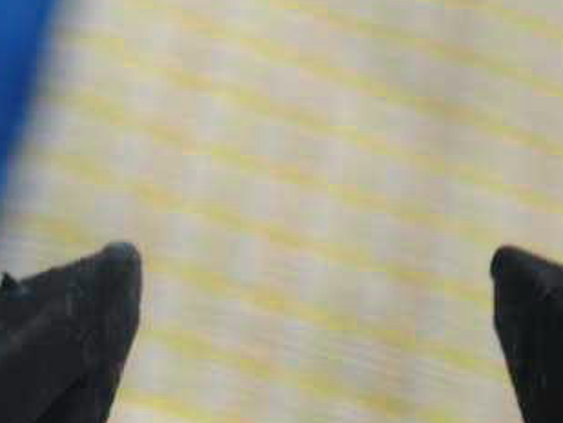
- Quick one: depth of point x=108, y=121, in cm? Tell me briefly.
- I'd say 24 cm.
- So how far away from us is point x=230, y=248 in this picture, in cm? Tell me briefly.
- Point x=230, y=248 sits about 24 cm away.
- Compute the depth of point x=203, y=281 in camera coordinates. I need it in cm. Tell me briefly.
- Estimated at 23 cm.
- In this image, is point x=480, y=245 over 50 cm away from the camera?
- no
- From this vantage point, how far off is point x=135, y=188, in cm? Tell me briefly.
- It's roughly 24 cm from the lens.
